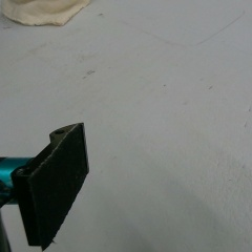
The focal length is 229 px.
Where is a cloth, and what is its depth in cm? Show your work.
Position in the image: (43, 11)
Endpoints: (2, 12), (77, 12)
Size in the image = 77 - 2 = 75 px
Physical size: about 11.4 cm
Distance from the camera = focal length * physical size / size in the image = 229 * 11.4 / 75 = 34.8 cm
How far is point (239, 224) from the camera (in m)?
0.14
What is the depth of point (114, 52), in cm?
26.8
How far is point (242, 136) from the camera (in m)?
0.18
